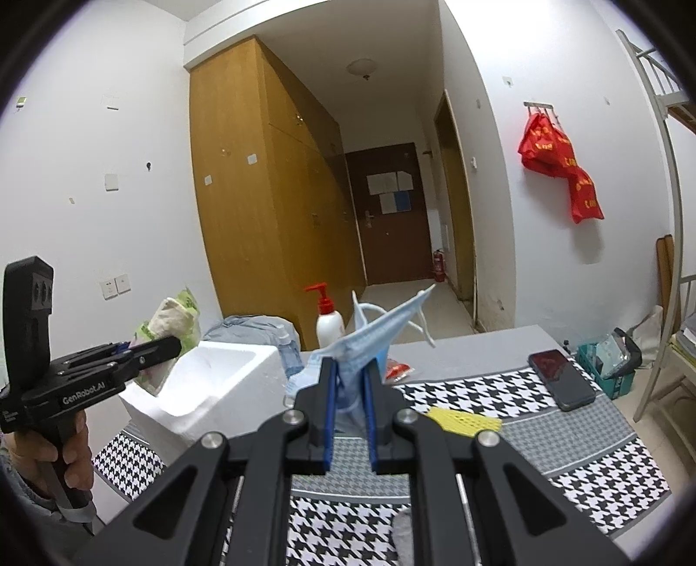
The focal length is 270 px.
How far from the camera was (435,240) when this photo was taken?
3681 millimetres

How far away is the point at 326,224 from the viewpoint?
7.838ft

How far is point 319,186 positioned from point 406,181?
173.7cm

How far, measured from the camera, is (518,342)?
19.35 inches

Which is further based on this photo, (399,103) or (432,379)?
(399,103)

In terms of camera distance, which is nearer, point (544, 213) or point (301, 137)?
point (544, 213)

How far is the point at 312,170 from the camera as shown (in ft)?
7.01

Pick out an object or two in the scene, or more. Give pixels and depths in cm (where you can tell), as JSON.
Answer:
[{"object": "phone", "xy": [562, 378], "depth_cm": 32.6}, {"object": "pump bottle", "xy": [328, 322], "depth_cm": 45.0}, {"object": "box", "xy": [218, 382]}]

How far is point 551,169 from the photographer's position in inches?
35.81

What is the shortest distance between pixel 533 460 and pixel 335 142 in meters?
3.68

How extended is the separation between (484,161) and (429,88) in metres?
1.52

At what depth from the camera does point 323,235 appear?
2289mm

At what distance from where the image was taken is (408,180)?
3497mm

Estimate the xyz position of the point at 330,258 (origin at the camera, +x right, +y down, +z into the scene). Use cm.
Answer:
(-16.4, -34.8, 244.7)

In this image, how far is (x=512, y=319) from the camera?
4.197 feet

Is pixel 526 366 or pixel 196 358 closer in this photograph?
pixel 196 358

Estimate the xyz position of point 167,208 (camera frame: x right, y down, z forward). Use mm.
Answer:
(-1074, -520, 1252)

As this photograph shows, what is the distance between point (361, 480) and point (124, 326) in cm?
128.8
